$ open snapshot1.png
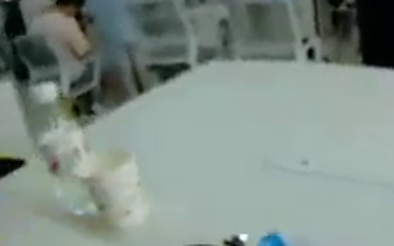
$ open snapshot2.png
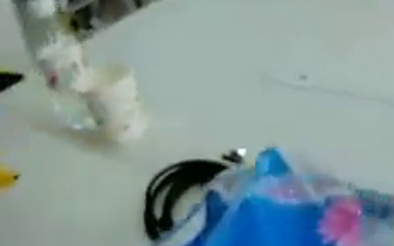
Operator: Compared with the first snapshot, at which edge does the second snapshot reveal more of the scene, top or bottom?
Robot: bottom
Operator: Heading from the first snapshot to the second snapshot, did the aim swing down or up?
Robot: down
